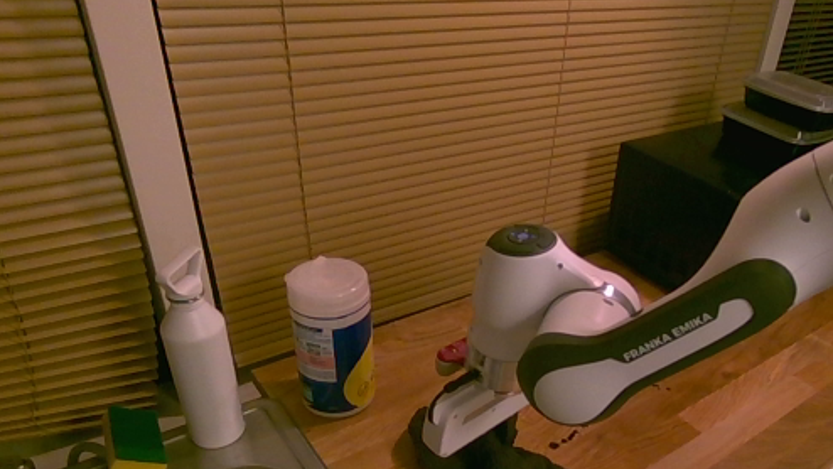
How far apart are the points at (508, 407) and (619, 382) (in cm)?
23.9
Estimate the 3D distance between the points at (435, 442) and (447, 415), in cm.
4.5
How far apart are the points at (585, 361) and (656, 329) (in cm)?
6.8
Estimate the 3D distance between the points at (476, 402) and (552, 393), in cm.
15.9
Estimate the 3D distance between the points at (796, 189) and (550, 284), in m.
0.241
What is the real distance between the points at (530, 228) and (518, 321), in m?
0.095
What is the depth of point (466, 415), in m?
0.747
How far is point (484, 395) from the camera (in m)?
0.747
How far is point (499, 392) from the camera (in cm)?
76.0
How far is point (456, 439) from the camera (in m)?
0.753
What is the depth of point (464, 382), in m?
0.729
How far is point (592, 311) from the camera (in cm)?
64.0
